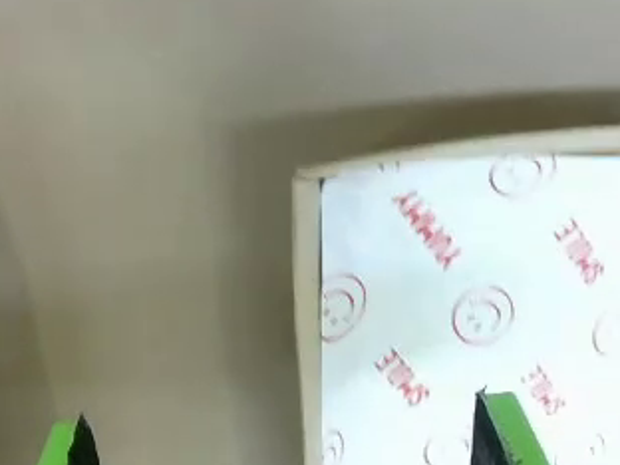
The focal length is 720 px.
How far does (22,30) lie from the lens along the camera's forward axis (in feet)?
0.535

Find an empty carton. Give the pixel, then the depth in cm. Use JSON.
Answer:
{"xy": [513, 314], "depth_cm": 19.6}

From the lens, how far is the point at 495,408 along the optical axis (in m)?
0.128

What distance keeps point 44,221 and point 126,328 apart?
1.42 inches

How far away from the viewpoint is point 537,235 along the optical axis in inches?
7.43

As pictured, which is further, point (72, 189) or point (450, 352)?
point (450, 352)

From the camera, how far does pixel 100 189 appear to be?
177 mm

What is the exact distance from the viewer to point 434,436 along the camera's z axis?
0.206m

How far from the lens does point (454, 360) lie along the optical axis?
7.82 inches

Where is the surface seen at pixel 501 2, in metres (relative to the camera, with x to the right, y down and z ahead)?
(0.049, -0.058, 0.172)

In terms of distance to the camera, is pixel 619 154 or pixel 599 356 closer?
pixel 619 154

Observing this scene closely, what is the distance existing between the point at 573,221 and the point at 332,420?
8.6 centimetres

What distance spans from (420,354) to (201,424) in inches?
2.54

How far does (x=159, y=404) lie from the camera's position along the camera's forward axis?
7.72 inches

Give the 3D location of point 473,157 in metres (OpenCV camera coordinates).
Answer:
(0.040, -0.018, 0.172)

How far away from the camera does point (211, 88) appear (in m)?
0.172

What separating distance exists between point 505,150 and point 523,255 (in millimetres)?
37
